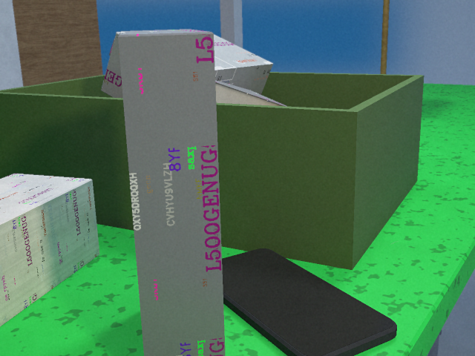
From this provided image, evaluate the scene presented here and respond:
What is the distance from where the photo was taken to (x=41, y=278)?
392 millimetres

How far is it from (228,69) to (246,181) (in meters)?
0.162

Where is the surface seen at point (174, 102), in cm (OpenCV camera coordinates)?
(-2.8, -3.3, 24.9)

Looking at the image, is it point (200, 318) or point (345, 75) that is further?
point (345, 75)

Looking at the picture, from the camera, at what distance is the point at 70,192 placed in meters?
0.418

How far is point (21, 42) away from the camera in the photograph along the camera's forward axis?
15.758ft

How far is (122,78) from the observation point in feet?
0.795

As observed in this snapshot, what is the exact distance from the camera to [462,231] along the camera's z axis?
49.2cm

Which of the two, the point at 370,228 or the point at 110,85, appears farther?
the point at 110,85

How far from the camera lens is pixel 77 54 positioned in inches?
216.14

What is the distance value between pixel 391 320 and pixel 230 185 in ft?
0.566

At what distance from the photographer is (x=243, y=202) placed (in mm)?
453

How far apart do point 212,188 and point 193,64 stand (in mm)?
58

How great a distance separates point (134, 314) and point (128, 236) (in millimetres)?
142

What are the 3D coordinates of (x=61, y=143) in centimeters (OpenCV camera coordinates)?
(-16.6, -3.2, 53.0)

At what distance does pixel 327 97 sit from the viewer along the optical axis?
66.0 centimetres

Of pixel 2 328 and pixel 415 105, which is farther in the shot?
pixel 415 105

